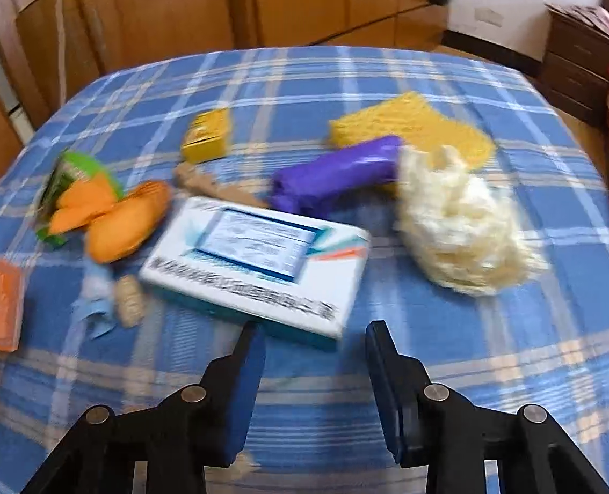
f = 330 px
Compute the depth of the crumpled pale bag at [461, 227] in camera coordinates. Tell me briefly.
About 0.110 meters from the camera.

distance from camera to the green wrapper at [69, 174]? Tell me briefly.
The camera is 0.150 meters from the green wrapper at [69, 174].

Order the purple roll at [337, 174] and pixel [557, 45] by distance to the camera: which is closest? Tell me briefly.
The purple roll at [337, 174], it seems.

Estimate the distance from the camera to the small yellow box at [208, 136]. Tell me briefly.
Somewhere near 0.193 meters.

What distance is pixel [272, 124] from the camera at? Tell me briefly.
Around 0.225 meters.

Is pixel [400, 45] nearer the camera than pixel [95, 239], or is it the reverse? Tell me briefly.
Pixel [95, 239], it seems.

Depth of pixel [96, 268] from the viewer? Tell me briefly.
That's 0.138 meters.

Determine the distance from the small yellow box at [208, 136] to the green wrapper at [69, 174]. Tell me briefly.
Around 0.090 meters.

